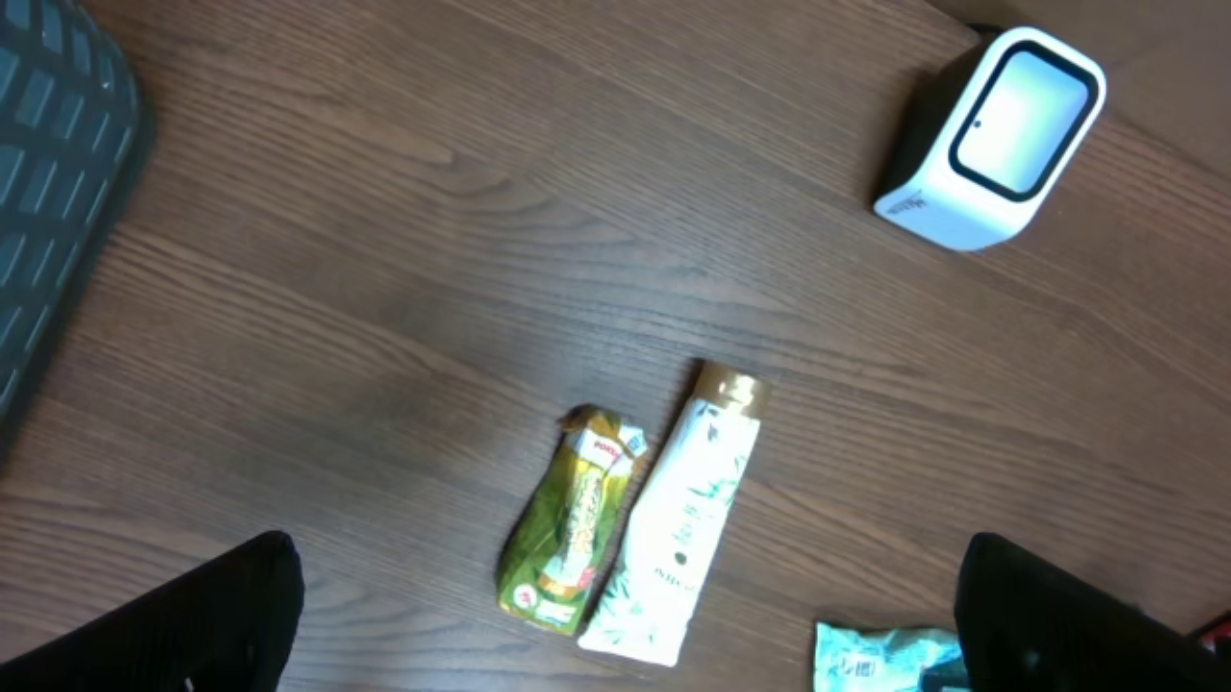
In reality, the yellow-green packet is 0.054 m wide.
In the real world, the longest dimension of the yellow-green packet is about 0.136 m.
